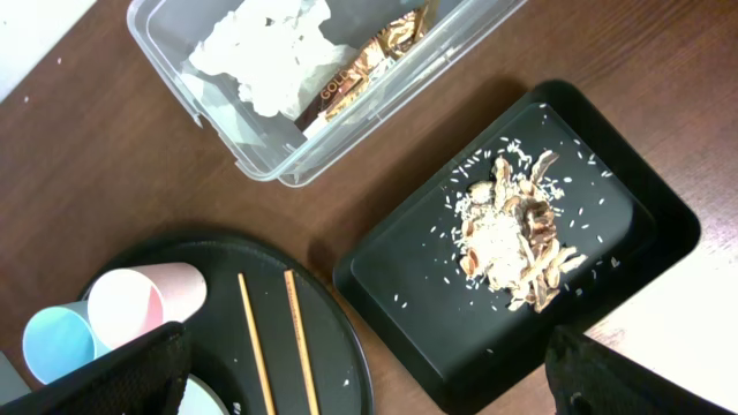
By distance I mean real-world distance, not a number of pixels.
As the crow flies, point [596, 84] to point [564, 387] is 34.5 cm.
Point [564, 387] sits 8.6 cm from the camera.
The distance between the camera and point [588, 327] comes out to 32.5 cm.
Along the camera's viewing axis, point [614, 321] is 35.0 cm out.
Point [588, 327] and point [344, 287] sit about 22.1 cm from each other.
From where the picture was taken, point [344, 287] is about 36.1 cm away.
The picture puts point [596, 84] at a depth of 34.4 cm.
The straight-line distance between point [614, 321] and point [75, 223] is 58.8 cm.
